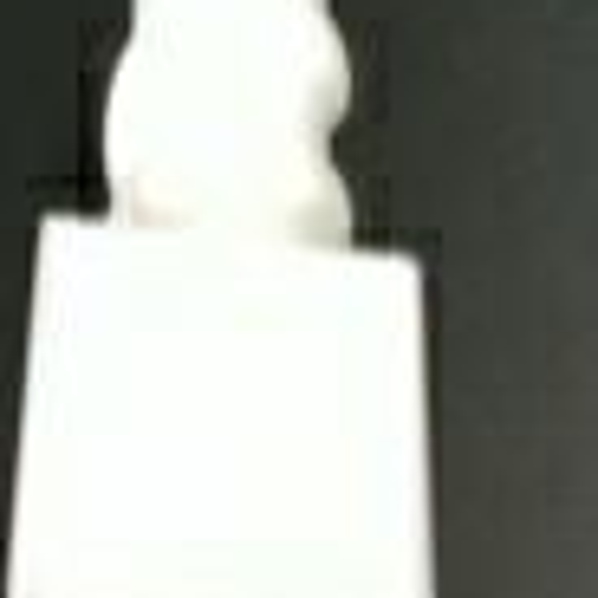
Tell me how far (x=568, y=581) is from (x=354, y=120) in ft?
0.121

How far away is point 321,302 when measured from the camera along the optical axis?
8.0cm

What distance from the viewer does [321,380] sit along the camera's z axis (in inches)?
3.08

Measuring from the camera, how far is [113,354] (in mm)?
77

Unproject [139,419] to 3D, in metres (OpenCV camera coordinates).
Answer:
(-0.012, 0.005, 0.076)

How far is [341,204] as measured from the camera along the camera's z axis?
0.313 ft

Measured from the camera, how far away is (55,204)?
11.5 cm

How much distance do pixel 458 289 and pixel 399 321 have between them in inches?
1.54

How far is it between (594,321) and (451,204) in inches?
0.65

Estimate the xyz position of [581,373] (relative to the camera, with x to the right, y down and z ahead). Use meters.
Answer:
(0.030, 0.004, 0.117)

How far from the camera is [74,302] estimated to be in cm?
7.8

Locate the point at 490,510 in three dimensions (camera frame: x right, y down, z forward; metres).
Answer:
(0.019, 0.012, 0.111)

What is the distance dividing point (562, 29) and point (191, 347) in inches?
2.69

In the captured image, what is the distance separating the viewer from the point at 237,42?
0.096 m

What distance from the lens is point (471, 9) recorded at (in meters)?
0.129

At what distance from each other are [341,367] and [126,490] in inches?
0.67

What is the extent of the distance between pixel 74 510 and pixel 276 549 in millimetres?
15

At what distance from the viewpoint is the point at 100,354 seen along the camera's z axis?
77mm
